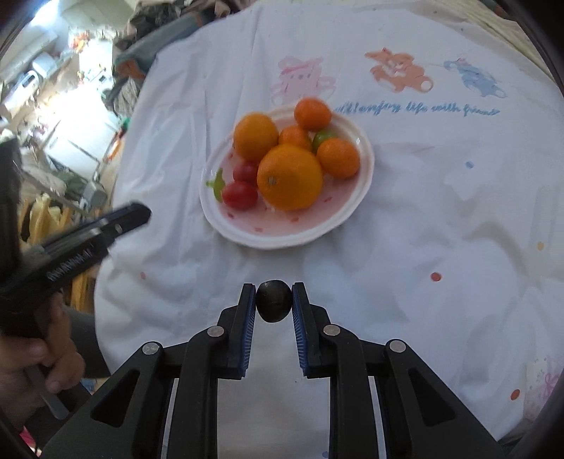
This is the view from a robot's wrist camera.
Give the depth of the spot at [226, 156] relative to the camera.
Estimated at 26.9 cm.

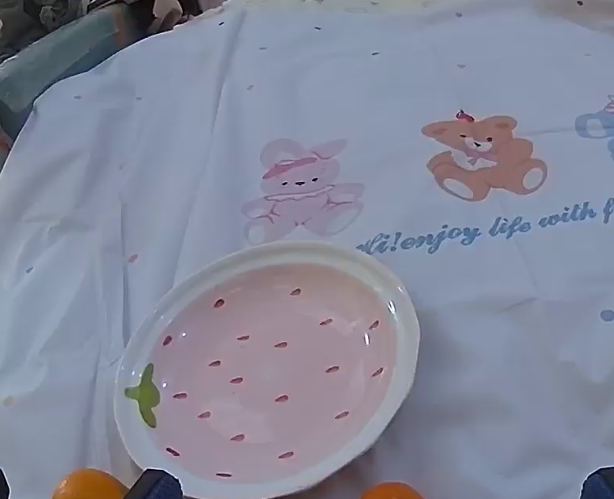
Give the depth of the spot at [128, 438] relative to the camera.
Estimated at 25.9 cm.

